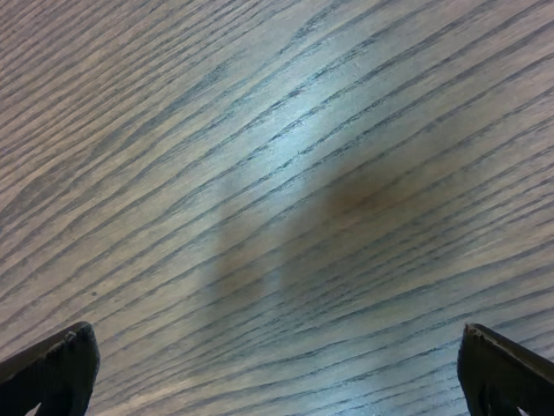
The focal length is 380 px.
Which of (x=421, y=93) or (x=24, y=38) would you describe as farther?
(x=24, y=38)

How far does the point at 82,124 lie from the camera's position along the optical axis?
0.175m

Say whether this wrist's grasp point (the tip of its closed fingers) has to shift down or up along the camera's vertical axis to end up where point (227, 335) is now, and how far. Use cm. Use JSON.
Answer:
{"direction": "down", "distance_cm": 2.6}

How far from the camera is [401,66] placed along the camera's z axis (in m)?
0.149

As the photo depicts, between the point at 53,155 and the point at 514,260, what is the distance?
0.212m

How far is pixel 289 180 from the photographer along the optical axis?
0.162 metres

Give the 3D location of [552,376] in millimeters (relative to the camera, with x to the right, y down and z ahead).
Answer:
(49, 30, 66)

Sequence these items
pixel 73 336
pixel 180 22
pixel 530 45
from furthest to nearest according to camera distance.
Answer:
pixel 180 22
pixel 530 45
pixel 73 336

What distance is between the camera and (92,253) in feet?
0.602

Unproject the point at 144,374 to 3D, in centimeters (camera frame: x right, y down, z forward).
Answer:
(-6.7, 8.4, 18.8)

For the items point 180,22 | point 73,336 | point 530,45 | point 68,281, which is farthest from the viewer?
point 68,281

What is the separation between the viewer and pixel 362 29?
0.489ft

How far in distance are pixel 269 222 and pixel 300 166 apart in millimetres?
28

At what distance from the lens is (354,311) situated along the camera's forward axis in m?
0.165

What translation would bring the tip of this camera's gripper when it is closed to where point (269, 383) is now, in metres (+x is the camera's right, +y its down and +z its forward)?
(-0.003, 0.048, 0.082)

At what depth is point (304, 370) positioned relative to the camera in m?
0.173

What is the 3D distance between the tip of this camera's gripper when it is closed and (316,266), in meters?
0.073

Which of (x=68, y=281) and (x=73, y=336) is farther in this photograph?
(x=68, y=281)

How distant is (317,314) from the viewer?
168 millimetres

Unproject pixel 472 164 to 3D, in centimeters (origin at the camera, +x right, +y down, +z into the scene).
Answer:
(7.8, -1.7, 14.9)

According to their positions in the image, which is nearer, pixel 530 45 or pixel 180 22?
pixel 530 45

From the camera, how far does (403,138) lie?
0.152m

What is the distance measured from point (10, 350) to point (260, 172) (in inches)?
6.62

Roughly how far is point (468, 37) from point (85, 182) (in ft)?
0.582

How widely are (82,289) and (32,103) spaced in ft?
0.307

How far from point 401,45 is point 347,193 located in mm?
62

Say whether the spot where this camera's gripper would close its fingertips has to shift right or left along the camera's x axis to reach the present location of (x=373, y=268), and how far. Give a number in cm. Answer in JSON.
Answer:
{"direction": "right", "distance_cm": 4.2}
